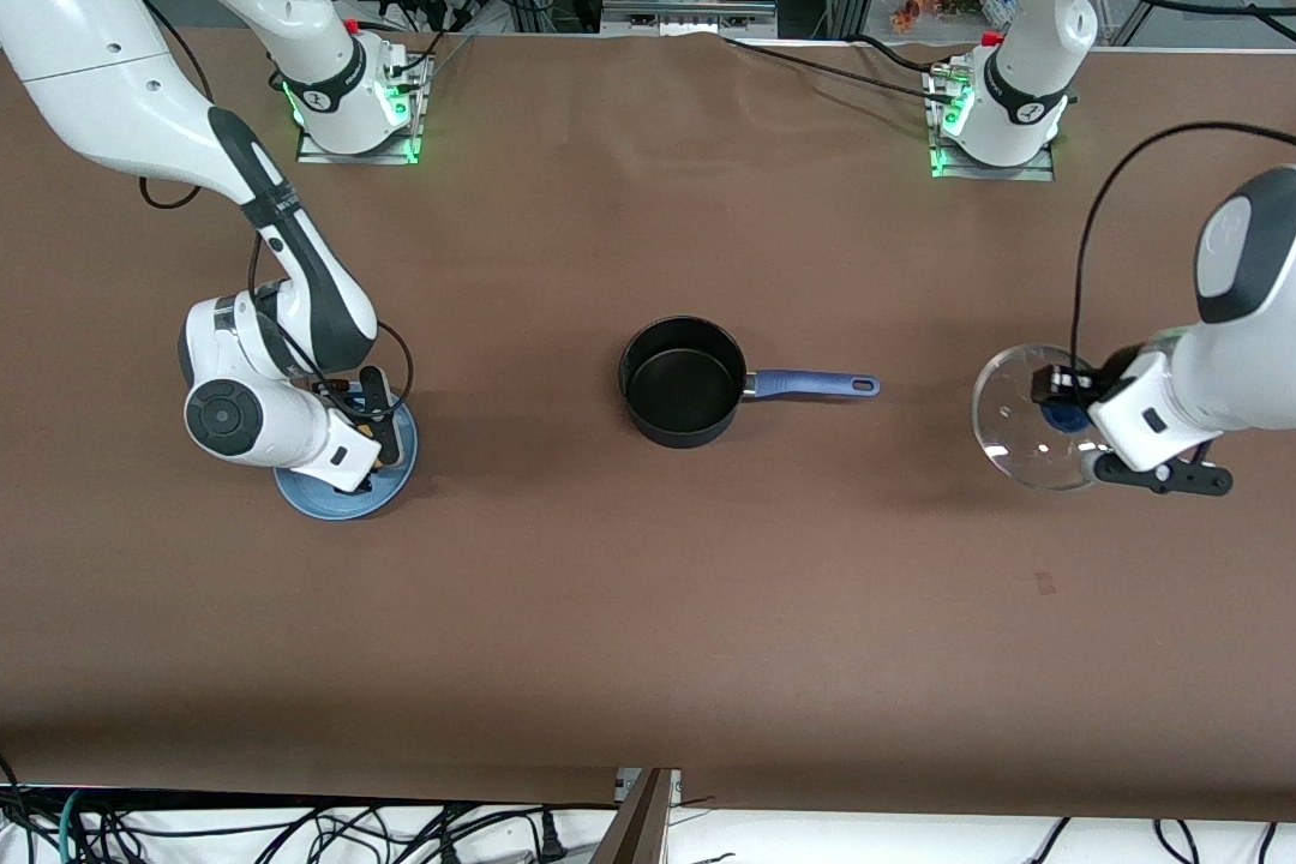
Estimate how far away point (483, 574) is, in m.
1.04
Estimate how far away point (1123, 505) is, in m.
1.08
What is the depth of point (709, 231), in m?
1.21
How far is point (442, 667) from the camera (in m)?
1.01
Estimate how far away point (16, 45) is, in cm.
59.5
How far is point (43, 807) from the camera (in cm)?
96.4
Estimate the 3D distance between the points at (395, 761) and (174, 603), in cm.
36.7
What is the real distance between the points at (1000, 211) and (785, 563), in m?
0.66
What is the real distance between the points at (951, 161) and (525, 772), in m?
1.11
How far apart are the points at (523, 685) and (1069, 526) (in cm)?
76.1
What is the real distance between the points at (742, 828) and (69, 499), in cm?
100.1
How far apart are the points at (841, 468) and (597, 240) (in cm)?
50.8
